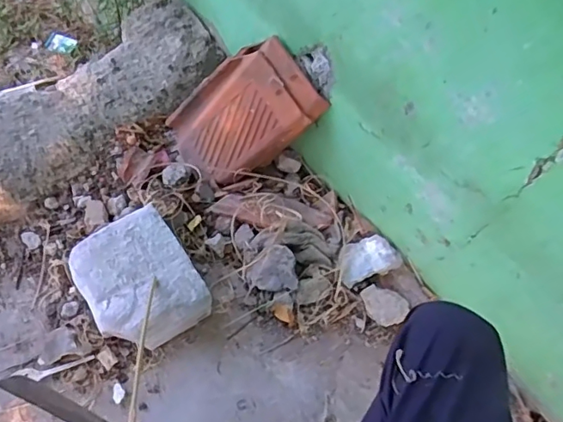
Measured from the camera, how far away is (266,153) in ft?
3.591

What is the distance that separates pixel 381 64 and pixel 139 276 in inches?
21.55

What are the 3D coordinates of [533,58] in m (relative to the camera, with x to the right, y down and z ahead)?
(0.301, -0.186, 0.693)

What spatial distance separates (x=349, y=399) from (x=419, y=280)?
0.262 metres

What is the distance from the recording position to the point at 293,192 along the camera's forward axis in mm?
1141

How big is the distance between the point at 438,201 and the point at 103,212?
0.642 meters

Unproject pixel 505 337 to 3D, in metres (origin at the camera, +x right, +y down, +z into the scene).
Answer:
(0.373, 0.214, 0.961)

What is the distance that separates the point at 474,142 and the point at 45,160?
828mm

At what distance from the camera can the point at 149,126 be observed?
119.1cm

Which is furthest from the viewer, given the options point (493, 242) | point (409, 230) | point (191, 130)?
point (191, 130)

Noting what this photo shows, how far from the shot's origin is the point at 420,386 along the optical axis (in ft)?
2.022

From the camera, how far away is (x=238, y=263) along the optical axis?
106.4 cm

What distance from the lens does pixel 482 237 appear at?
894 millimetres

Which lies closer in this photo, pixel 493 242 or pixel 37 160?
pixel 493 242

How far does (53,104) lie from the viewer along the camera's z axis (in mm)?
1126

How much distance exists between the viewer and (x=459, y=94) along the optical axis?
2.606 ft

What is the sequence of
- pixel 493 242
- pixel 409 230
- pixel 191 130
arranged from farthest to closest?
pixel 191 130, pixel 409 230, pixel 493 242

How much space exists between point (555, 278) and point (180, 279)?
581mm

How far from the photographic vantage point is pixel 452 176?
87.9cm

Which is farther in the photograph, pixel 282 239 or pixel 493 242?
pixel 282 239

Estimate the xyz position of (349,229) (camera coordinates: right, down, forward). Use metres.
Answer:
(0.132, 0.038, 1.093)

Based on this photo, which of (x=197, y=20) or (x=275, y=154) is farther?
(x=197, y=20)

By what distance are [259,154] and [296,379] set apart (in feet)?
1.472
